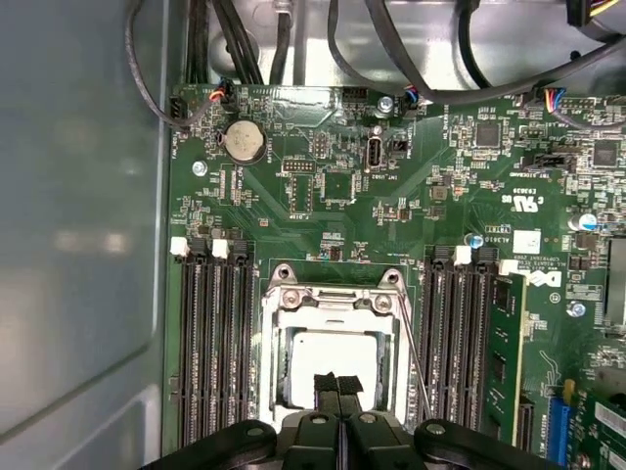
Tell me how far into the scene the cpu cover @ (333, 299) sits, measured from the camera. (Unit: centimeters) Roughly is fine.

19 centimeters

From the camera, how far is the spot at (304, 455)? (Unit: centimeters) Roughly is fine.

9 centimeters

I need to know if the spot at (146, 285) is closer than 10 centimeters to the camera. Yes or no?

no

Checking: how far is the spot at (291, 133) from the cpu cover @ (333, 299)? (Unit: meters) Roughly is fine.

0.09 meters

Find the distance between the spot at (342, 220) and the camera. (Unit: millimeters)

199 millimeters

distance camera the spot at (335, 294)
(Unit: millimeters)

193 millimeters

